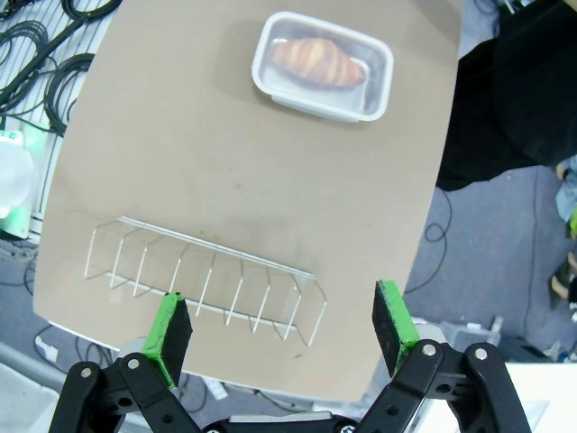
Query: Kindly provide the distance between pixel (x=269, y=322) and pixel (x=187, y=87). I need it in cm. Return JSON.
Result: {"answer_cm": 37.8}
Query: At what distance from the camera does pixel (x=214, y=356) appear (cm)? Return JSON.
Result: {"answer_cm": 46.8}
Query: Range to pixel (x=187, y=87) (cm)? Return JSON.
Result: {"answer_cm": 45.4}
